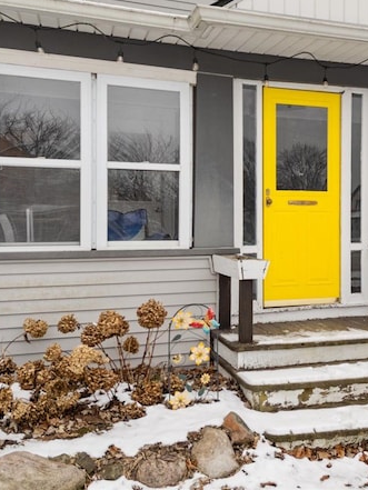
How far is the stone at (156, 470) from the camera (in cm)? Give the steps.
Opposite edges: (131, 471), (188, 470)
Real size ≈ 31.3 cm
Apparent size = √((188 − 131)² + (471 − 470)²) = 57 px
Focal length ≈ 490 px
Distance = focal length × real size ÷ apparent size = 490 × 31.3 ÷ 57 = 269.1 cm
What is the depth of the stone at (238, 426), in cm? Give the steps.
Opposite edges: (226, 415), (252, 445)
Real size ≈ 25.0 cm
Apparent size = √((252 − 226)² + (445 − 415)²) = 40 px
Distance = focal length × real size ÷ apparent size = 490 × 25.0 ÷ 40 = 306.2 cm
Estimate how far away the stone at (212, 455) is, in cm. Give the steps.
Opposite edges: (214, 426), (214, 478)
Real size ≈ 30.1 cm
Apparent size = 478 − 426 = 52 px
Distance = focal length × real size ÷ apparent size = 490 × 30.1 ÷ 52 = 283.6 cm
